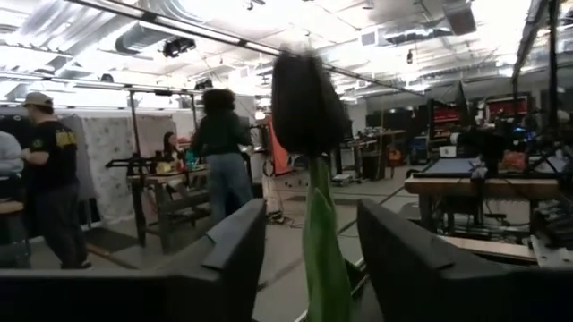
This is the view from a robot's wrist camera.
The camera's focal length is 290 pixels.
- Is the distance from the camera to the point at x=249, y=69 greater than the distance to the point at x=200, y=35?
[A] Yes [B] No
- [A] Yes
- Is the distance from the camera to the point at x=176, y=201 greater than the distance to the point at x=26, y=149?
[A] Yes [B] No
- [A] Yes
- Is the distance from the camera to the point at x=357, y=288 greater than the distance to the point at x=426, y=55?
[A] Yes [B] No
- [B] No
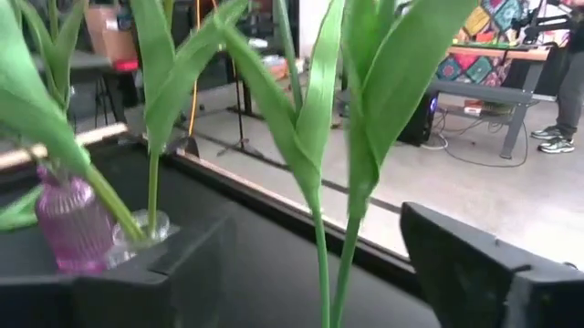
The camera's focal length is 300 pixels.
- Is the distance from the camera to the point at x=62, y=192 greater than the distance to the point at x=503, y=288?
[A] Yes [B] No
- [A] Yes
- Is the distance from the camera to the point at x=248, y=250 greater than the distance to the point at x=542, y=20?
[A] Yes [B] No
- [B] No
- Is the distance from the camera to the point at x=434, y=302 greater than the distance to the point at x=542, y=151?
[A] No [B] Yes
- [A] No
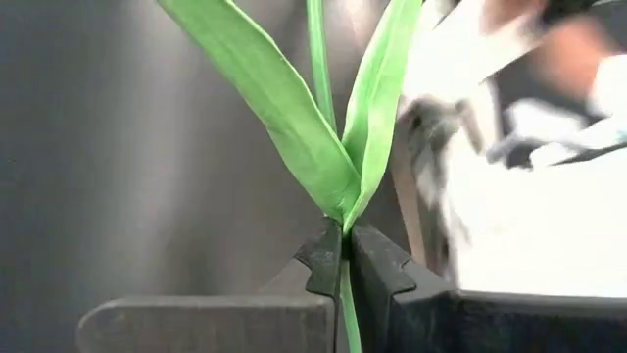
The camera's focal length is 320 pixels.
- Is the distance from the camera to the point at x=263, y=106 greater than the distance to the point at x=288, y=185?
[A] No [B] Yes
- [A] No
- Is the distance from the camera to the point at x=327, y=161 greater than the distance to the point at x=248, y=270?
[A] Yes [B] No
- [B] No
